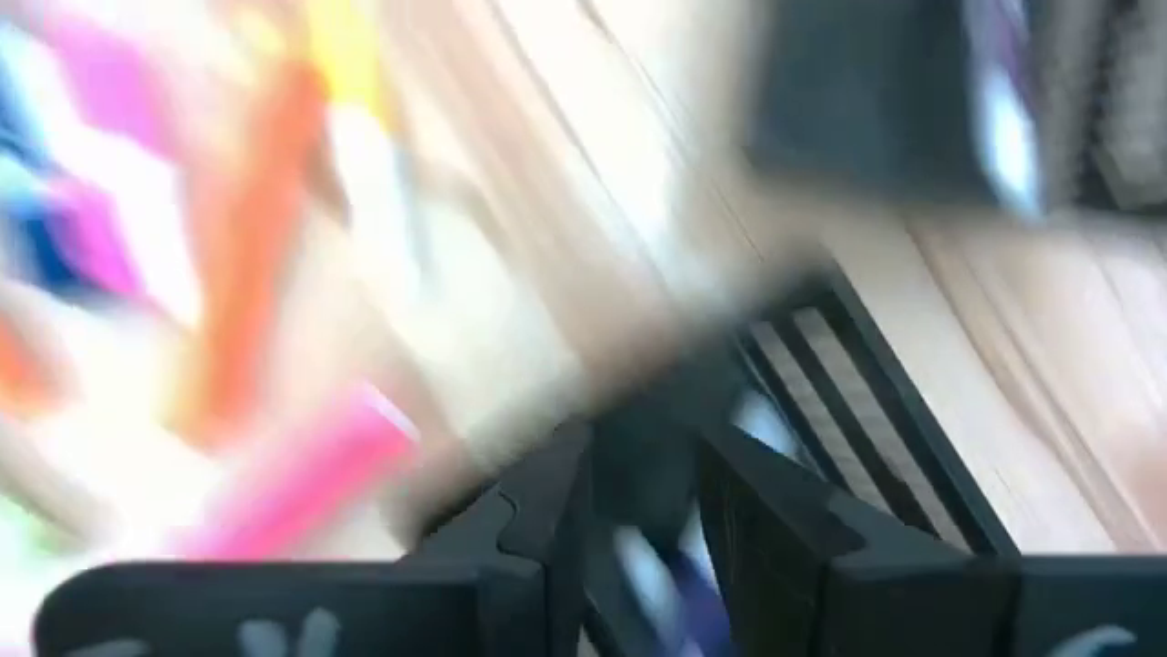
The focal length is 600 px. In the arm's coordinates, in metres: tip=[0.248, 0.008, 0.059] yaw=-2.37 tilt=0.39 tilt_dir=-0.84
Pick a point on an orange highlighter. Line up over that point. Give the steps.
Orange highlighter: at (258, 208)
Spot straight below the gripper: (616, 399)
Gap right in the image ≈ -0.111 m
Gap up in the image ≈ 0.058 m
Image right, in the arm's axes = (cos(yaw), sin(yaw)) = (cos(-2.37), sin(-2.37)) = (-0.717, -0.697)
Image up, in the arm's axes = (-sin(yaw), cos(yaw)) = (0.697, -0.717)
Move = gap right × image right + gap up × image up = -0.111 × (-0.717, -0.697) + 0.058 × (0.697, -0.717) = (0.120, 0.036) m
Goal = tip + move = (0.248, 0.008) + (0.120, 0.036) = (0.368, 0.044) m
Distance to move = √(0.120² + 0.036²) = 0.125 m
Lined up before the move (within 0.02 m)? 0.125 ≥ 0.02, so no
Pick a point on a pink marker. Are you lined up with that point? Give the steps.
Pink marker: at (268, 517)
Spot straight below the gripper: (616, 399)
Gap right in the image ≈ -0.100 m
Gap up in the image ≈ -0.034 m
Image right, in the arm's axes = (cos(yaw), sin(yaw)) = (cos(-2.37), sin(-2.37)) = (-0.717, -0.697)
Image up, in the arm's axes = (-sin(yaw), cos(yaw)) = (0.697, -0.717)
Move = gap right × image right + gap up × image up = -0.100 × (-0.717, -0.697) + (-0.034) × (0.697, -0.717) = (0.048, 0.094) m
Goal = tip + move = (0.248, 0.008) + (0.048, 0.094) = (0.296, 0.102) m
Distance to move = √(0.048² + 0.094²) = 0.106 m
Lined up (within 0.02 m)? 0.106 ≥ 0.02, so no
